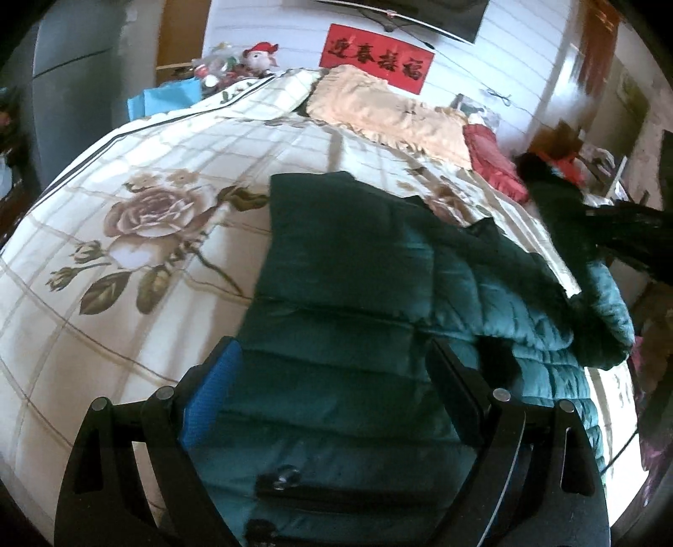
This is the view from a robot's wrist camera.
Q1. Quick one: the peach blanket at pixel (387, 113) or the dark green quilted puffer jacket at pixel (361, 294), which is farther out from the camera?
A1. the peach blanket

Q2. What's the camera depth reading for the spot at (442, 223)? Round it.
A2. 29 cm

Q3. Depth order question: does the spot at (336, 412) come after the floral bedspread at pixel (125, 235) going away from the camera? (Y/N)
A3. N

